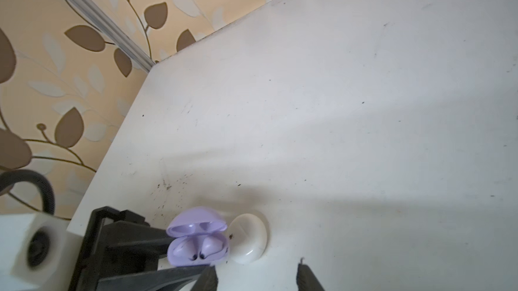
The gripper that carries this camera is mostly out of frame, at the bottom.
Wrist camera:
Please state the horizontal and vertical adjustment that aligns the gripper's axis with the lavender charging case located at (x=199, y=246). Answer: 4.6 cm to the left, 4.3 cm down
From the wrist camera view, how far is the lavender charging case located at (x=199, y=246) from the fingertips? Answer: ~8.4 cm
